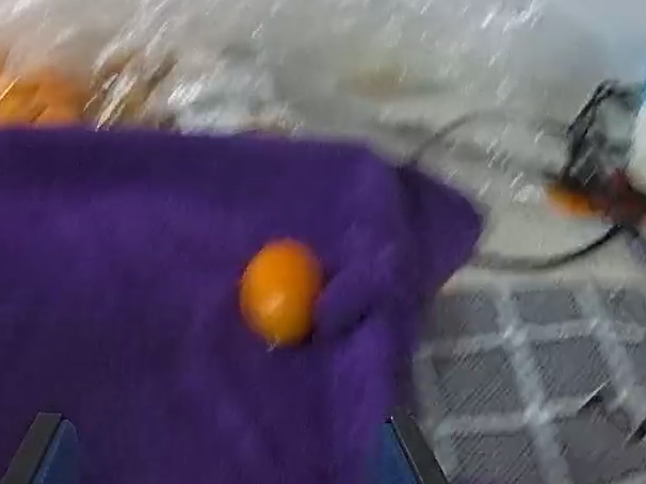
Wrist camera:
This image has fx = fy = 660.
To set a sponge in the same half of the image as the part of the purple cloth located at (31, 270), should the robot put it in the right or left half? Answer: Left
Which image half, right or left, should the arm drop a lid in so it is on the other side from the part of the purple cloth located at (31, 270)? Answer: Right
